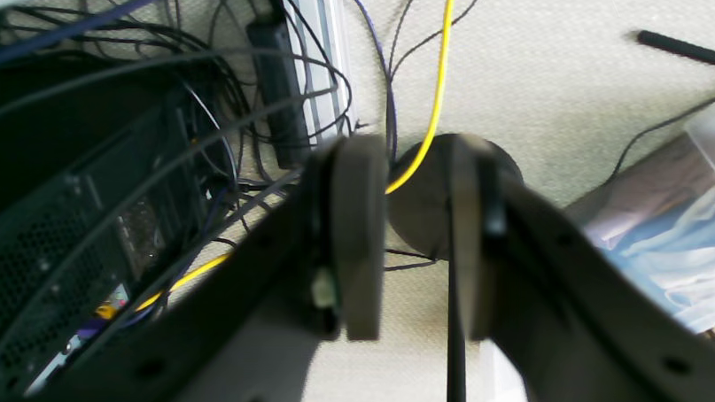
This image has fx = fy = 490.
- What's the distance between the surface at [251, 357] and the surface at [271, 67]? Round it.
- roughly 63 centimetres
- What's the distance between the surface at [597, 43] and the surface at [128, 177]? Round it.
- roughly 57 centimetres
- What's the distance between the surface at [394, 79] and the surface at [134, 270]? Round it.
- roughly 40 centimetres
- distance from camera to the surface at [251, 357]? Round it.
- roughly 7 centimetres
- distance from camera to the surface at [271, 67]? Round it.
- roughly 66 centimetres
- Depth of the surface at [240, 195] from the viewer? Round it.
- roughly 77 centimetres
